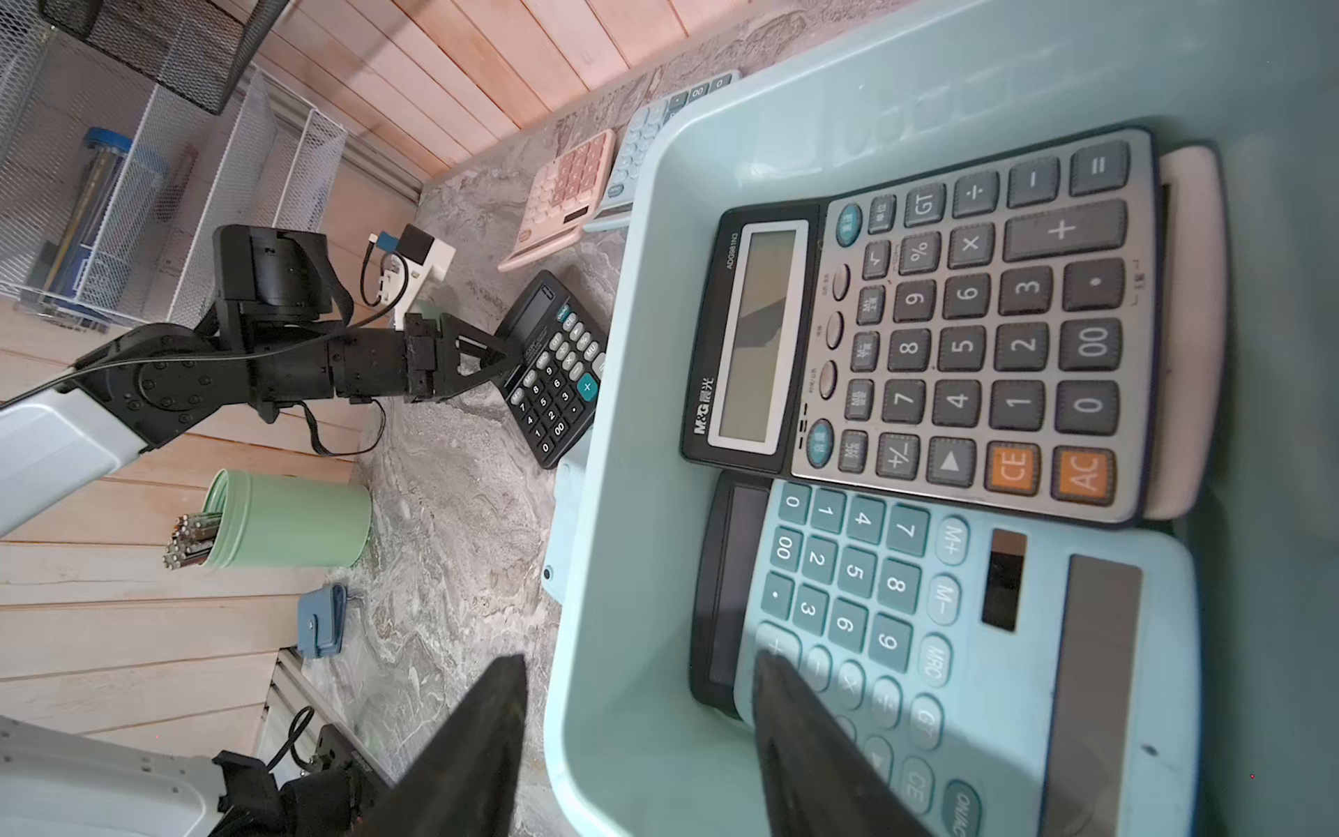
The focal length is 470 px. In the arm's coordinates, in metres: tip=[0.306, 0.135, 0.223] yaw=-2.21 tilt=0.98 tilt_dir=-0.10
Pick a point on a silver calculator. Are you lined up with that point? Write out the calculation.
Silver calculator: pixel (927, 344)
Going straight down, the gripper lands at: (844, 629)
Gap right in the image ≈ 0.051 m
Gap up in the image ≈ 0.109 m
Image right, in the arm's axes = (cos(yaw), sin(yaw)) = (cos(-2.21), sin(-2.21)) = (-0.597, -0.803)
Image up, in the arm's axes = (-sin(yaw), cos(yaw)) = (0.803, -0.597)
Move = gap right × image right + gap up × image up = 0.051 × (-0.597, -0.803) + 0.109 × (0.803, -0.597) = (0.057, -0.106) m
Target = tip + move = (0.306, 0.135) + (0.057, -0.106) = (0.363, 0.029) m
Length of the move = √(0.057² + (-0.106)²) = 0.120 m
Lined up (within 0.02 m)? 0.120 ≥ 0.02, so no
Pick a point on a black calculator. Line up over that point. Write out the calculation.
Black calculator: pixel (551, 390)
Going straight down, the gripper lands at: (844, 629)
Gap right in the image ≈ -0.246 m
Gap up in the image ≈ 0.173 m
Image right, in the arm's axes = (cos(yaw), sin(yaw)) = (cos(-2.21), sin(-2.21)) = (-0.597, -0.803)
Image up, in the arm's axes = (-sin(yaw), cos(yaw)) = (0.803, -0.597)
Move = gap right × image right + gap up × image up = -0.246 × (-0.597, -0.803) + 0.173 × (0.803, -0.597) = (0.286, 0.094) m
Target = tip + move = (0.306, 0.135) + (0.286, 0.094) = (0.592, 0.229) m
Length of the move = √(0.286² + 0.094²) = 0.301 m
Lined up already (within 0.02 m)? 0.301 ≥ 0.02, so no
